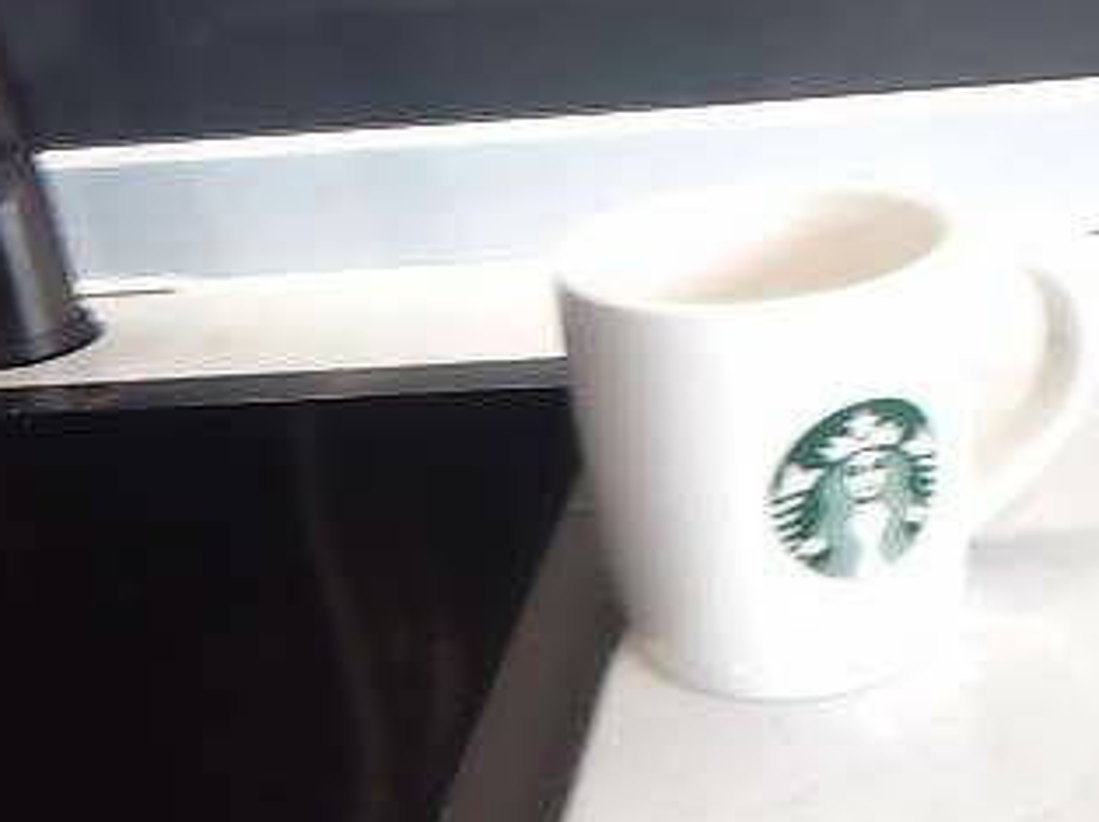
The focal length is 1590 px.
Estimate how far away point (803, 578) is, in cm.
31.7
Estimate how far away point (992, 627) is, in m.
0.346
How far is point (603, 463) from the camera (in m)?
0.328
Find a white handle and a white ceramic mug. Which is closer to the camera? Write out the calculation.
White handle: at (1055, 400), depth ≈ 36.5 cm
White ceramic mug: at (775, 355), depth ≈ 29.5 cm
Depths: 29.5 < 36.5
Answer: white ceramic mug
